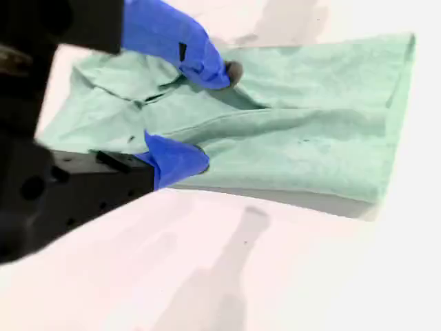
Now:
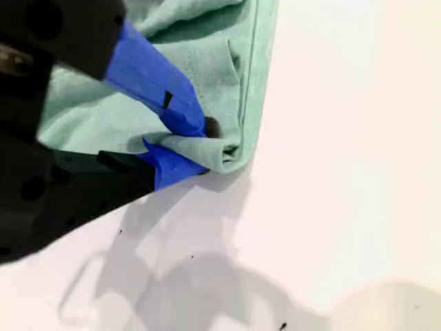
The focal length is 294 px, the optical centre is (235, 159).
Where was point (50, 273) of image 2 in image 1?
[126, 265]
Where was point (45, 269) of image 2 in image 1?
[120, 261]
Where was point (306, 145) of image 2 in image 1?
[400, 203]
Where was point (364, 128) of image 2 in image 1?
out of view
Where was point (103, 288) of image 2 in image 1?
[183, 288]
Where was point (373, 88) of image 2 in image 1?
out of view
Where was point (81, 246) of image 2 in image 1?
[166, 246]
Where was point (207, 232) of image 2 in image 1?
[298, 256]
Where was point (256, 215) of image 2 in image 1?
[349, 250]
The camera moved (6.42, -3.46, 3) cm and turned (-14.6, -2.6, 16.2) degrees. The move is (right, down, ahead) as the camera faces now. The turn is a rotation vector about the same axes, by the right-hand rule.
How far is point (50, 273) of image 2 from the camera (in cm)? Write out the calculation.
Same point in image 1: (126, 265)
Lens distortion: too large to triangulate
Depth by eye ≈ 17.8 cm
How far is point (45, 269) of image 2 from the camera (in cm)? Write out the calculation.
Same point in image 1: (120, 261)
Lens distortion: too large to triangulate
Depth by eye ≈ 18.1 cm
